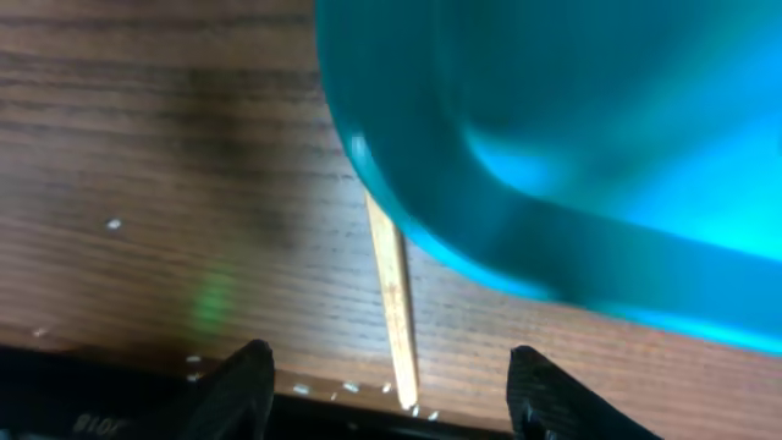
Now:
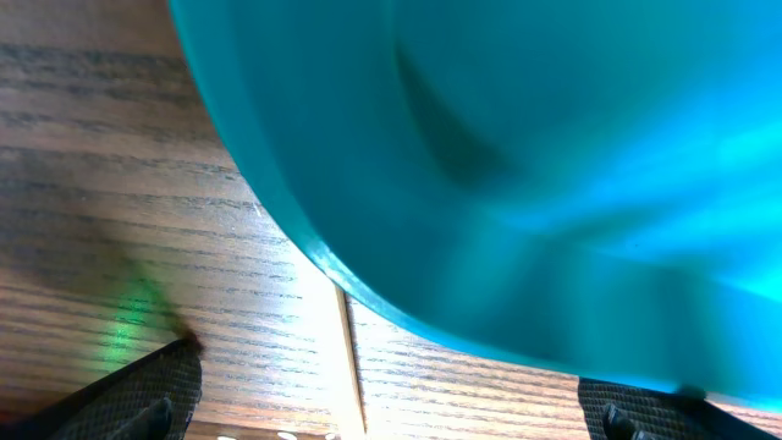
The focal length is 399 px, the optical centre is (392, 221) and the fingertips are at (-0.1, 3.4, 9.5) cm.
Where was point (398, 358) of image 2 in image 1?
[446, 311]
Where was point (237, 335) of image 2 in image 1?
[314, 288]
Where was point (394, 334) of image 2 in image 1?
[442, 287]
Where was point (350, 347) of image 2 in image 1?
[406, 299]
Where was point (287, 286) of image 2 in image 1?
[359, 244]
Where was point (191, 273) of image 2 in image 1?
[284, 232]
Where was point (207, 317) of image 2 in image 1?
[290, 272]
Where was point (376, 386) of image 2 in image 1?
[427, 339]
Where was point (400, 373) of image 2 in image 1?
[447, 325]
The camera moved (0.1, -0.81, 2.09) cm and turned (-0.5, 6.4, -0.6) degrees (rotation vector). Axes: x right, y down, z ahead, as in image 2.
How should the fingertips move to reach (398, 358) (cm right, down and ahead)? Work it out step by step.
Same point in image 1: (446, 311)
Lens distortion: small
Corrected for the turn = (446, 311) rotated by (0.5, -6.4, 0.6) degrees = (400, 307)
Parallax in y = 307 - 358 = -51 px
Pixels from centre = 307 - 221 = 86 px
Depth = (focal length · move down - pixels from centre · move ahead) / parallax = (399 · (-0.81) - 86 · 2.09) / (-51) = (-323.19 - 179.74) / (-51) = -502.93 / (-51) = 9.9 cm
Right of the camera = (x - centre x) · depth / focal length = (398 - 392) · 9.9 / 399 = 0.1 cm
Down from the camera = (y - centre y) · depth / focal length = (358 - 221) · 9.9 / 399 = 3.4 cm
Offset = (right, down, depth) - fingertips = (0.1, 3.4, 9.9) - (-0.1, 3.4, 9.5) = (0.2, 0.0, 0.4) cm
Between the fingers? yes
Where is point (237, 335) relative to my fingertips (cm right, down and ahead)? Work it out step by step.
Same point in image 1: (314, 288)
Lens distortion: small
Corrected for the turn = (314, 288) rotated by (0.5, -6.4, 0.6) degrees = (266, 285)
Parallax in y = 285 - 335 = -50 px
Pixels from centre = 285 - 221 = 64 px
Depth = (focal length · move down - pixels from centre · move ahead) / parallax = (399 · (-0.81) - 64 · 2.09) / (-50) = (-323.19 - 133.76) / (-50) = -456.95 / (-50) = 9.1 cm
Right of the camera = (x - centre x) · depth / focal length = (237 - 392) · 9.1 / 399 = -3.5 cm
Down from the camera = (y - centre y) · depth / focal length = (335 - 221) · 9.1 / 399 = 2.6 cm
Offset = (right, down, depth) - fingertips = (-3.5, 2.6, 9.1) - (-0.1, 3.4, 9.5) = (-3.4, -0.8, -0.4) cm
Between the fingers? maybe
